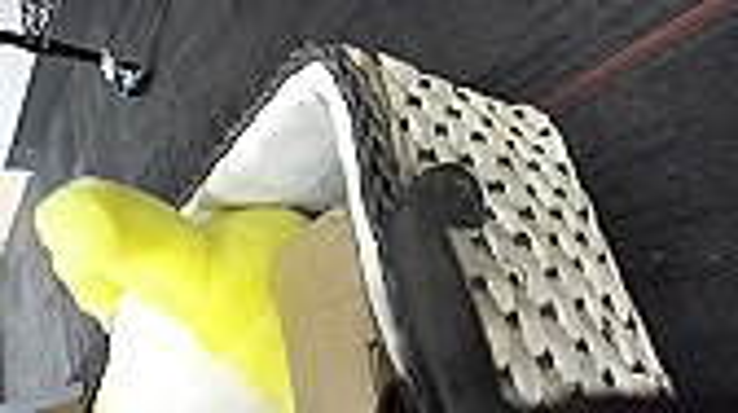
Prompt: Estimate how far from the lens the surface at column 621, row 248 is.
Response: 66.8 cm

